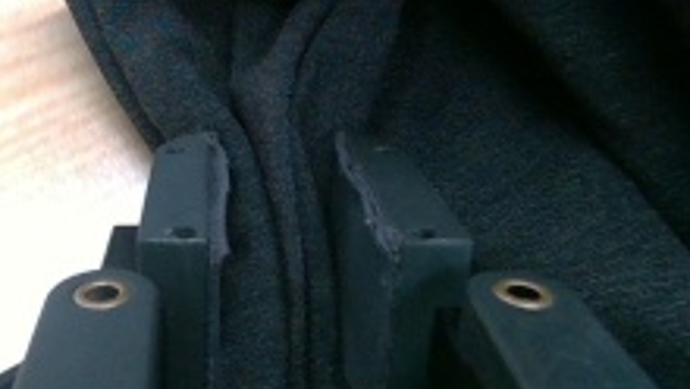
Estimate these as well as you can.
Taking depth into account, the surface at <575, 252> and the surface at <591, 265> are 0.3 cm apart.
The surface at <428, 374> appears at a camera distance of 8.6 cm.
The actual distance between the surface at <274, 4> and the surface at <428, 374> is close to 7.8 cm.
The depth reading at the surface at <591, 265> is 10.9 cm.
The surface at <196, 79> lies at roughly 11.5 cm from the camera.
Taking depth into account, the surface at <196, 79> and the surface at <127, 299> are 5.5 cm apart.
